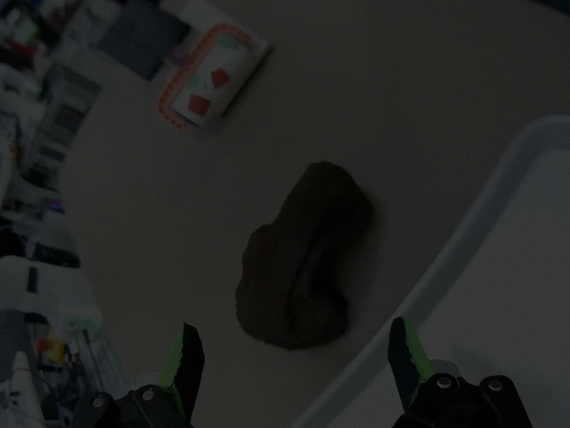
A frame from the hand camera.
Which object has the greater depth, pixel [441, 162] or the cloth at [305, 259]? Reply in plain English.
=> Pixel [441, 162] is further.
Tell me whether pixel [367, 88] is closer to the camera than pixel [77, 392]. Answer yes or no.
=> Yes
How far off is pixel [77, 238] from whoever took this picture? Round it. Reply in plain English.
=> Estimated at 56cm.
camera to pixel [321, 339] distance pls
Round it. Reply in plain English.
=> 24cm or so.
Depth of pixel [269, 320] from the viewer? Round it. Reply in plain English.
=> Somewhere near 23cm.
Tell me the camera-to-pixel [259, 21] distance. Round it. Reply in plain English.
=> 43cm.
